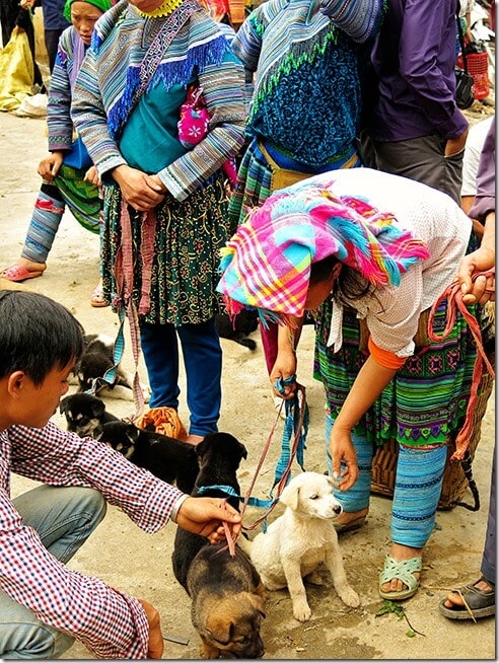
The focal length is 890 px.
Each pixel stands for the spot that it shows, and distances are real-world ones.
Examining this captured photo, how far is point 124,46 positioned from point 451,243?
160 cm

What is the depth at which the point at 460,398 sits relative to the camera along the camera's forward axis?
314 cm

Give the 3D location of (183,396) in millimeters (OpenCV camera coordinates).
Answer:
(-347, 342, 4664)

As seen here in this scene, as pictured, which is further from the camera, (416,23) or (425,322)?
(416,23)

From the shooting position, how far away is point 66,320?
2.34m

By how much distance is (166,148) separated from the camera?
359 centimetres

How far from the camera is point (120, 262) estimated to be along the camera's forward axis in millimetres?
3768

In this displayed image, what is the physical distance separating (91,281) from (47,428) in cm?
348

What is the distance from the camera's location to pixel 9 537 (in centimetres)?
226

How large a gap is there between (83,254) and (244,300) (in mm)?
4461

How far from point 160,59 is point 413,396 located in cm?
163

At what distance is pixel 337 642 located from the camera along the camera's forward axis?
9.80 ft

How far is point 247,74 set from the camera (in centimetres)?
425

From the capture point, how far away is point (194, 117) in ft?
11.6

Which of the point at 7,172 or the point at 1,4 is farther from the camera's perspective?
the point at 1,4

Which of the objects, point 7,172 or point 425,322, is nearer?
point 425,322

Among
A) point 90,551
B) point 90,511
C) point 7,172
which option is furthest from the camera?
point 7,172

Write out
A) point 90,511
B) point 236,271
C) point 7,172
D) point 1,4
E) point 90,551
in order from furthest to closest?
point 1,4 → point 7,172 → point 90,551 → point 90,511 → point 236,271

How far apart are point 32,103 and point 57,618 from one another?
924 centimetres

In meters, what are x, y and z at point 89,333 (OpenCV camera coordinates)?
(-0.96, 0.01, 5.36)

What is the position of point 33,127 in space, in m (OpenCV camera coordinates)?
(-2.46, -2.33, 10.20)

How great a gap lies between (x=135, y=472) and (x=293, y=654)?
835 mm

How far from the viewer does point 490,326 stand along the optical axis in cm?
311
